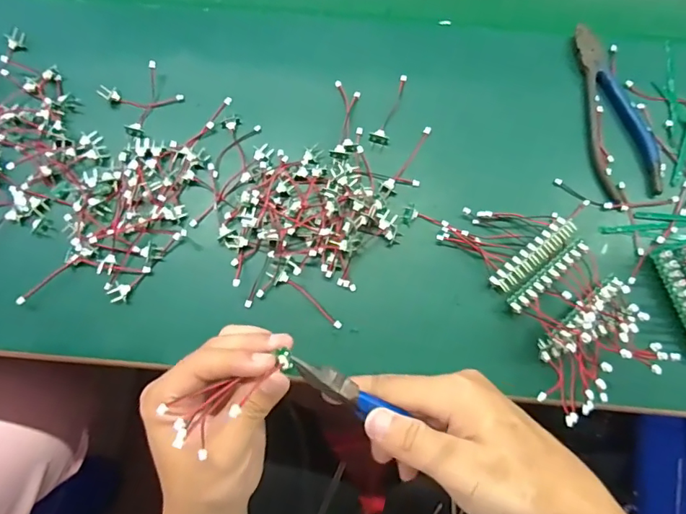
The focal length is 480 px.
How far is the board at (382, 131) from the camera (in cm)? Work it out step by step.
Edges: (401, 75), (379, 145)
Actual size ≈ 5.9 cm
Apparent size = sqrt((401 - 379)^2 + (145 - 75)^2) = 73 px
Depth = focal length * actual size / apparent size = 480 * 5.9 / 73 = 38.8 cm
